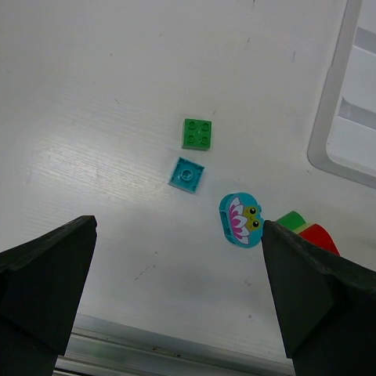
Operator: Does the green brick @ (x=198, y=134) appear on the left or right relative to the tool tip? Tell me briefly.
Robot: Right, I think.
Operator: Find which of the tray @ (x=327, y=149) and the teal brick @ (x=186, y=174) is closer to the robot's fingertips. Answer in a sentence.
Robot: Closer one's the teal brick.
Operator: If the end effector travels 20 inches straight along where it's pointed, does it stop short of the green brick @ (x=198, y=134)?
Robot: no
